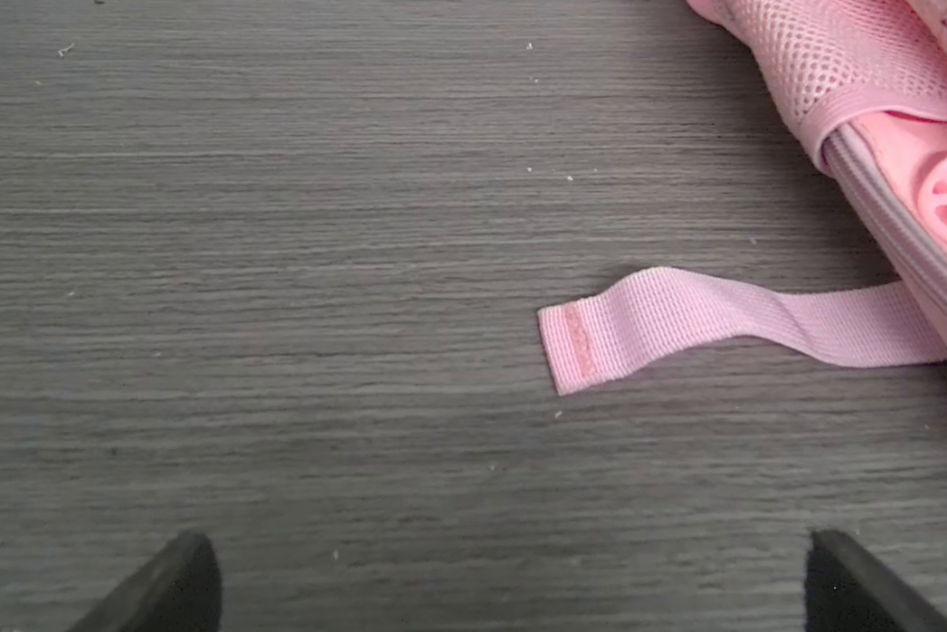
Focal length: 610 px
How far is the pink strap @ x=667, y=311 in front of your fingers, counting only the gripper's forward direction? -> 90 millimetres
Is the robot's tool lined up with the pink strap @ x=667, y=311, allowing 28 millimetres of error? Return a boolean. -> false
